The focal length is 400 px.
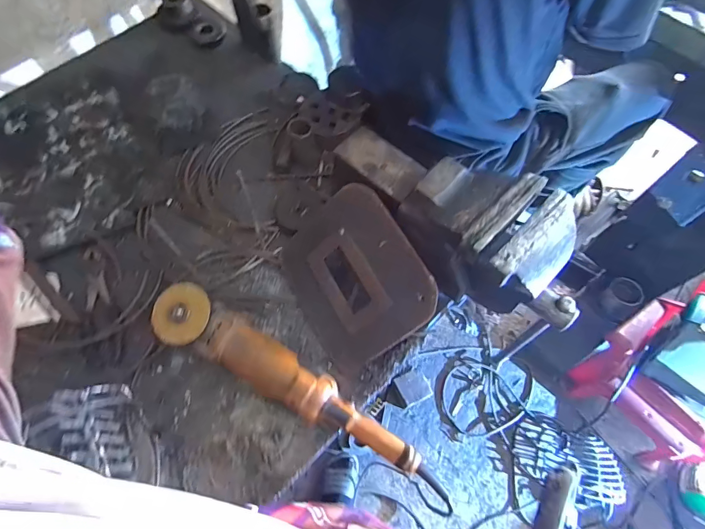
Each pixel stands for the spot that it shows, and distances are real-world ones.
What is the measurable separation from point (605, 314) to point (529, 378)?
0.346m

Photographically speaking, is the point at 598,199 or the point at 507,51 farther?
the point at 598,199

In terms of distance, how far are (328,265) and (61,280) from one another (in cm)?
41.7

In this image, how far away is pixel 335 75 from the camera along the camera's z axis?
70.1 cm

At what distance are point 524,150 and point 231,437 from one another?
0.630 m

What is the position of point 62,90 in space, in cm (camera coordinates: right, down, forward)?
(-55.9, -33.6, 77.3)

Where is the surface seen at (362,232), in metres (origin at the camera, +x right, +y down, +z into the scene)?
(0.014, -0.043, 0.547)

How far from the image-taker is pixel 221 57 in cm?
81.9

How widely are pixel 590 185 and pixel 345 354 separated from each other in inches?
39.78

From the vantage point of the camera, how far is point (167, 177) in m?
0.696

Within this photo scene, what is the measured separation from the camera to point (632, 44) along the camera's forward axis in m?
0.452

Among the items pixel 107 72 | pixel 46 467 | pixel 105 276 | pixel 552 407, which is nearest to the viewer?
pixel 46 467

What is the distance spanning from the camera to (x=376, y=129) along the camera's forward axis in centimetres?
71.7

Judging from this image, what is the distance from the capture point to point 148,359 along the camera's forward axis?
57.3cm

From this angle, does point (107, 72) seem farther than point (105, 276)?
Yes

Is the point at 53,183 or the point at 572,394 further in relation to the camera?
the point at 572,394

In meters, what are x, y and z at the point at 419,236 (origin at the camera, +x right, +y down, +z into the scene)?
(0.084, -0.035, 0.505)

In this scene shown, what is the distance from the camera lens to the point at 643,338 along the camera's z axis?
3.726ft

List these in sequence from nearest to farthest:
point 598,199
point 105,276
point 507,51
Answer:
point 507,51 < point 105,276 < point 598,199

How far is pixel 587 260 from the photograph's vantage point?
1.234 metres

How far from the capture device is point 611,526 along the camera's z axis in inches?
45.09

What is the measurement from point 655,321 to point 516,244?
103.8 cm

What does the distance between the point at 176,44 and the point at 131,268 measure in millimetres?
505
